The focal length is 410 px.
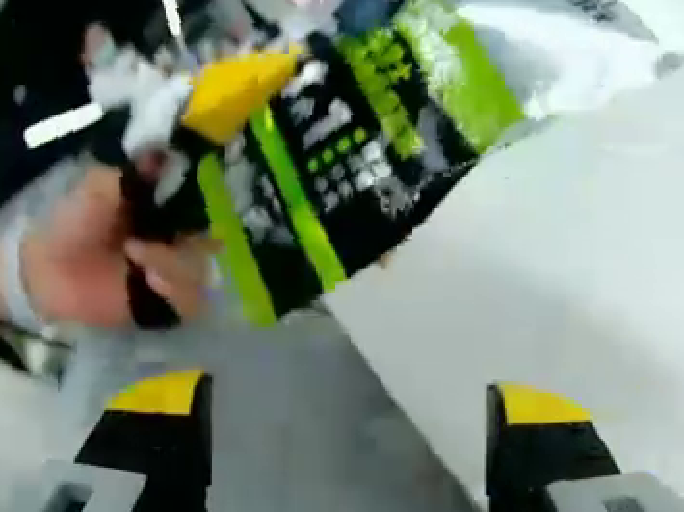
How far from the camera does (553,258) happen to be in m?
0.231

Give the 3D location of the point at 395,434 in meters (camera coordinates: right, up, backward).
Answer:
(0.035, -0.121, -0.256)

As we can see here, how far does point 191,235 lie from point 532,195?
0.763 ft

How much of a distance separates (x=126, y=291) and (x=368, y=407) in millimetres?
181

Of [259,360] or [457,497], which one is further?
[259,360]

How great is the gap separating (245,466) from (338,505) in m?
0.054

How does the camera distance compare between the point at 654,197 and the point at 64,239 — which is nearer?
the point at 654,197

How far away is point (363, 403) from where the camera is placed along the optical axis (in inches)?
11.00

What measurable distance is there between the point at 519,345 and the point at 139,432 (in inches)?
7.89

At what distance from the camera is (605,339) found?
0.586 feet

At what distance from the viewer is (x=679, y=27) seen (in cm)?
22.9

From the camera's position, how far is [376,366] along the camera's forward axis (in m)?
0.287

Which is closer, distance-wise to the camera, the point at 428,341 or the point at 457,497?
the point at 457,497

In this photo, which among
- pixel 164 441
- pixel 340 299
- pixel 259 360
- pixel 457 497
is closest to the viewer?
pixel 164 441

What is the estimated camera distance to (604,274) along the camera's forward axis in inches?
7.84

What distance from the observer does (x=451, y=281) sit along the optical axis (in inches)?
11.16

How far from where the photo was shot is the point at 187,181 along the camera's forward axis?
174mm

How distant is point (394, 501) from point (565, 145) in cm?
27.4

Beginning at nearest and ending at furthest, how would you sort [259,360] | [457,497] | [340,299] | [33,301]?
[457,497], [33,301], [259,360], [340,299]

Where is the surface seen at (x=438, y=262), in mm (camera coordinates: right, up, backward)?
(73, -6, -304)

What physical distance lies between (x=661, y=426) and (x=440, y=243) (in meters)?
0.215

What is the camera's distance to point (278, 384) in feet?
0.878

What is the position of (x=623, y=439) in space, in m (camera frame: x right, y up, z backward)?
(0.128, -0.091, -0.143)
